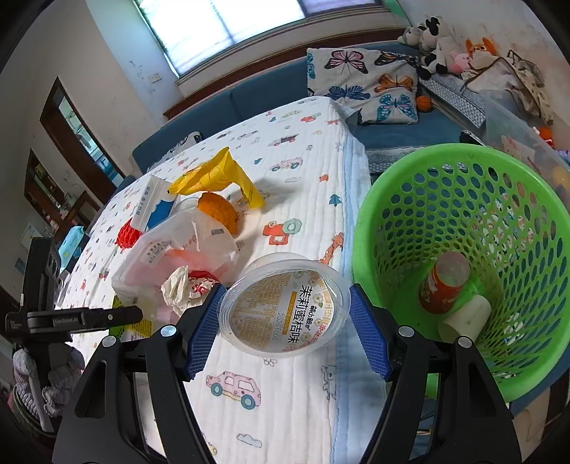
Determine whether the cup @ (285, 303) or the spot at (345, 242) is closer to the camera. cup @ (285, 303)
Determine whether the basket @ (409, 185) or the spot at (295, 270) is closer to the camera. spot at (295, 270)
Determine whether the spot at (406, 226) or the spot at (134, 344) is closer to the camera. spot at (134, 344)
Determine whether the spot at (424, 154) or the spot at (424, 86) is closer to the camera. spot at (424, 154)
